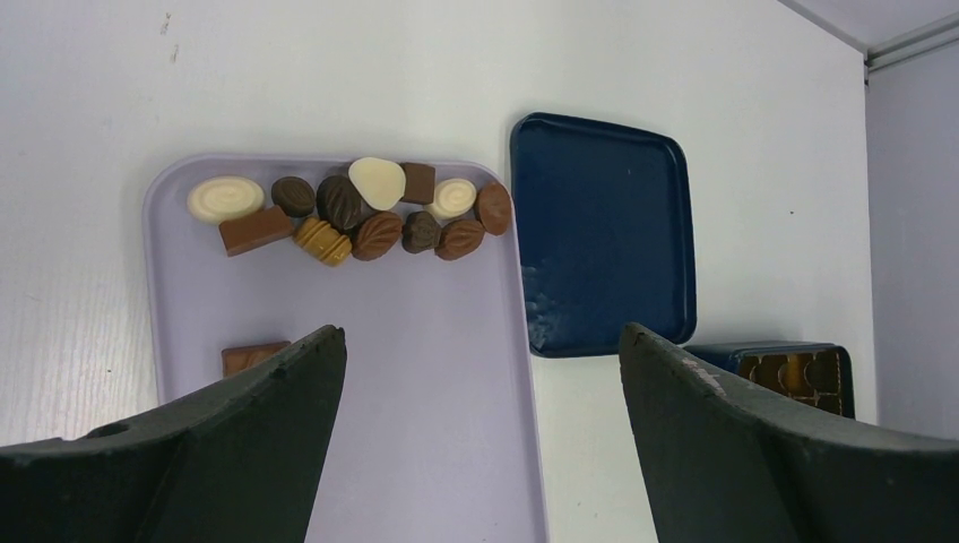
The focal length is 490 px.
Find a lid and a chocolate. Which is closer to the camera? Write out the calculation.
Lid: pixel (601, 178), depth ~ 40.7 cm
Chocolate: pixel (265, 226), depth ~ 26.3 cm
Depths: 26.3 < 40.7
Closer: chocolate
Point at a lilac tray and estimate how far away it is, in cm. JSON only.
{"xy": [431, 472], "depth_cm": 31.6}
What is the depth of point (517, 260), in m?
0.347
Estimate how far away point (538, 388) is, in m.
0.364
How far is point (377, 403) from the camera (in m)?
0.302
